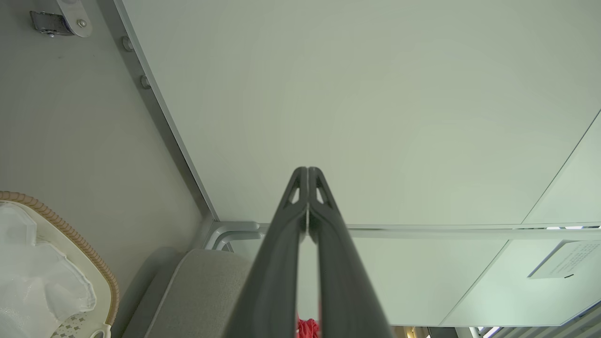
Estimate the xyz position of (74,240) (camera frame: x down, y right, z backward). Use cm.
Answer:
(11.4, -32.8, -31.4)

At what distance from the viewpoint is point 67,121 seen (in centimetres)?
43.2

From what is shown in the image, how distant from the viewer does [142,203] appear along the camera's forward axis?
2.019 ft

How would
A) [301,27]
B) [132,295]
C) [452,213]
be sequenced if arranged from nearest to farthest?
[301,27] < [132,295] < [452,213]

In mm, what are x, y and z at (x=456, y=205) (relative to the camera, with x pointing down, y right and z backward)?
(142, 506, -730)

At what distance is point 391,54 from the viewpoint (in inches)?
19.38

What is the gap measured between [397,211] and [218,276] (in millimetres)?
595

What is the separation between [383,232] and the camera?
84.9cm

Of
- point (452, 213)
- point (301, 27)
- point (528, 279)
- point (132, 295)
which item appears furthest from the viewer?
point (528, 279)

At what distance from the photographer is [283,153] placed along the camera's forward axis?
67.6cm

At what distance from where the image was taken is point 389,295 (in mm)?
1104

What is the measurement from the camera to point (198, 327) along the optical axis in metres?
0.510

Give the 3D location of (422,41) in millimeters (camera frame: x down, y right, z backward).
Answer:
(-252, 255, -470)

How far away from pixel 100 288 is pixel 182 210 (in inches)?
17.04

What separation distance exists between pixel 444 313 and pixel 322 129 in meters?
1.275

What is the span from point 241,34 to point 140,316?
728 mm

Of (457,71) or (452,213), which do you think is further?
(452,213)

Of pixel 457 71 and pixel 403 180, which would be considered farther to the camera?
pixel 403 180

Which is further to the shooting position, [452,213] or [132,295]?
[452,213]

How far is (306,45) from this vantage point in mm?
501

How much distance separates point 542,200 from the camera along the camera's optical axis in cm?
65.8

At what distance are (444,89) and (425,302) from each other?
3.601ft

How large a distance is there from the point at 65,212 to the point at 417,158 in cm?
82.6
